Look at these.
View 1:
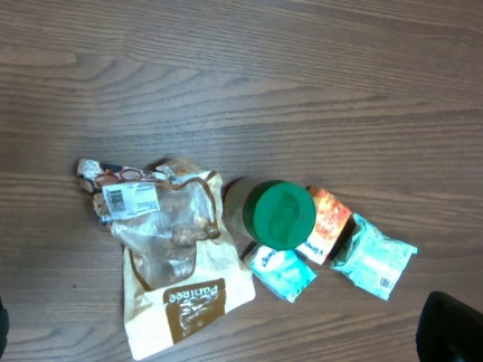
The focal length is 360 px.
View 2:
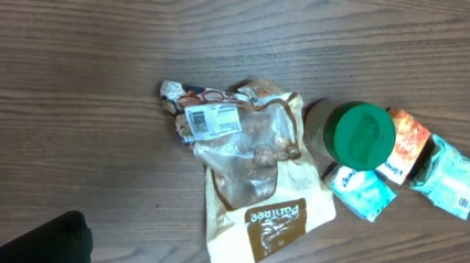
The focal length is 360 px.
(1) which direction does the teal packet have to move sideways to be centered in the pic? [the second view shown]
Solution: left
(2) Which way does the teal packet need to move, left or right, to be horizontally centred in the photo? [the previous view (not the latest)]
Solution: left
